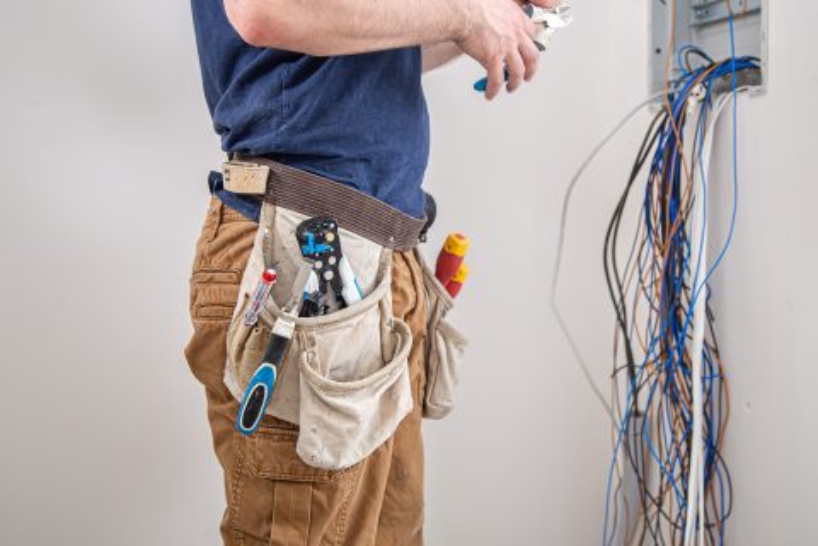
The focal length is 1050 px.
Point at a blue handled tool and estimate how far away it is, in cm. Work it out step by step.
Position in the image: (264, 377)
Opposite edges: (242, 432), (288, 314)
Size in the image = √((288 - 242)² + (432 - 314)²) = 127 px
True size ≈ 14.2 cm
Depth = focal length · true size / size in the image = 1050 · 14.2 / 127 = 117.4 cm
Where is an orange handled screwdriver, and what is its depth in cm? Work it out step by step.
Position in the image: (450, 258)
Opposite edges: (440, 282), (460, 234)
Size in the image = √((460 - 440)² + (282 - 234)²) = 52 px
True size ≈ 7.4 cm
Depth = focal length · true size / size in the image = 1050 · 7.4 / 52 = 149.4 cm
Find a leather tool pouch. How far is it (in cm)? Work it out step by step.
Position in the image: (324, 348)
Opposite edges: (266, 202), (362, 458)
Size in the image = √((362 - 266)² + (458 - 202)²) = 273 px
True size ≈ 32.0 cm
Depth = focal length · true size / size in the image = 1050 · 32.0 / 273 = 123.1 cm
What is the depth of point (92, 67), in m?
1.654
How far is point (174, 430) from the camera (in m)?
1.781
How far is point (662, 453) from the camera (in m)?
1.882
